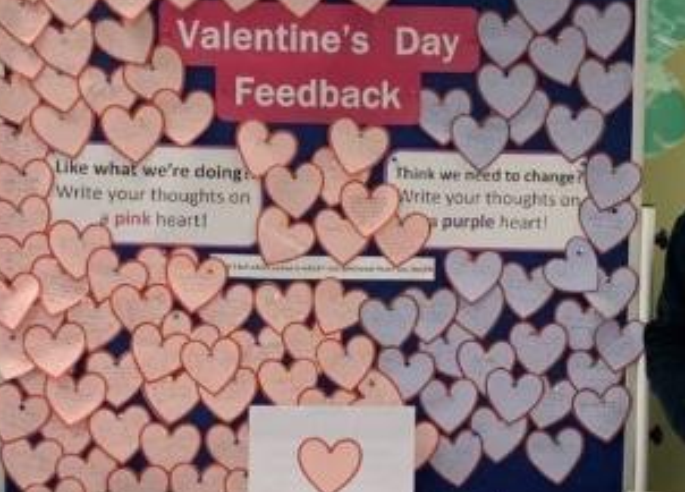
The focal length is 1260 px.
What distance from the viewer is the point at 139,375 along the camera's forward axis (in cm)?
221

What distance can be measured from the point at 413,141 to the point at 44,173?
649 millimetres

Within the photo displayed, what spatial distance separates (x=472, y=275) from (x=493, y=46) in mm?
410

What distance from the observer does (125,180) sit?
2.21 metres

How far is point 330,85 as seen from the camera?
224cm

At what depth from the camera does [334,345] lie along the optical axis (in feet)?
7.31

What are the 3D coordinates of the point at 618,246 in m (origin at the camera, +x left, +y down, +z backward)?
(-0.49, 0.00, -2.26)

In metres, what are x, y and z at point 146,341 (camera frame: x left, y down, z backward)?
(0.34, 0.17, -2.21)

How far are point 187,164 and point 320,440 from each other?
54 cm

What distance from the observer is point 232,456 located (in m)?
2.22

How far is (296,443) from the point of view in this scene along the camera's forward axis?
7.04 feet

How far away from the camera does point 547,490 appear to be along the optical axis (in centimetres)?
226

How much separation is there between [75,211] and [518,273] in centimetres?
79

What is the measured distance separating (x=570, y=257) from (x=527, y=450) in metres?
0.36

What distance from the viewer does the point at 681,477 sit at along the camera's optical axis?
9.11 feet

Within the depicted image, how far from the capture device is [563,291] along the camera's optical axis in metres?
2.26

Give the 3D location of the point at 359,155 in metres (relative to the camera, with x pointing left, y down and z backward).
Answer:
(-0.03, -0.16, -2.24)

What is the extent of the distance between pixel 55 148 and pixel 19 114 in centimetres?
8
